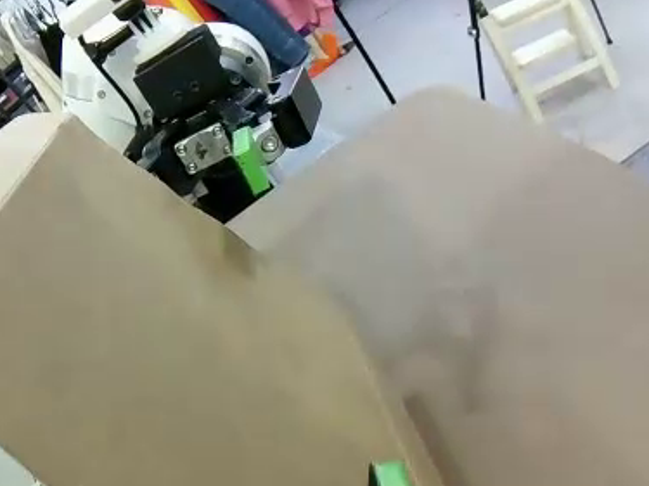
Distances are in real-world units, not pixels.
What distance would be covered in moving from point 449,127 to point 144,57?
1.230ft

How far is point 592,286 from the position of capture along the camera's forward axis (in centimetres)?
37.2

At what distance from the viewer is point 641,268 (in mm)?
360

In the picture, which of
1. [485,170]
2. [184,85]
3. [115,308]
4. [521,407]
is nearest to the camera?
[115,308]

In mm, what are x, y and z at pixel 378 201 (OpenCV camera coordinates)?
(54, -42, 621)

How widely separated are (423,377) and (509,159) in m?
0.242

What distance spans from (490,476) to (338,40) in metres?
4.992

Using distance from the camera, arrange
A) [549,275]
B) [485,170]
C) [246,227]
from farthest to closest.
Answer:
1. [246,227]
2. [485,170]
3. [549,275]

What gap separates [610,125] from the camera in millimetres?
2081

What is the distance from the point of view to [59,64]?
1.700m

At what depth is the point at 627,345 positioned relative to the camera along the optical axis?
0.323 meters

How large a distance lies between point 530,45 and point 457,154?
85.24 inches

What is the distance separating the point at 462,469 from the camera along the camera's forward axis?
322 millimetres

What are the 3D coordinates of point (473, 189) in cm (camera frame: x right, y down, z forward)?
(13.1, -4.8, 54.0)

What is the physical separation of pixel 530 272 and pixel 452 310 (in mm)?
61

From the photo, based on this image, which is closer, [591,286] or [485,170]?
[591,286]

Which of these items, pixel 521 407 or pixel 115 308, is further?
pixel 521 407

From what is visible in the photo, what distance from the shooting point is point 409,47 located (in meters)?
4.042

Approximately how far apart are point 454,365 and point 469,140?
0.297 m

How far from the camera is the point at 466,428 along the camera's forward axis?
344mm

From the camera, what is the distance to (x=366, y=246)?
0.564 meters

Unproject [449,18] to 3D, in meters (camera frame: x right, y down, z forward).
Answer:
(0.883, -1.563, 4.119)

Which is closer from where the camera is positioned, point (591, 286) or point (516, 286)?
point (591, 286)
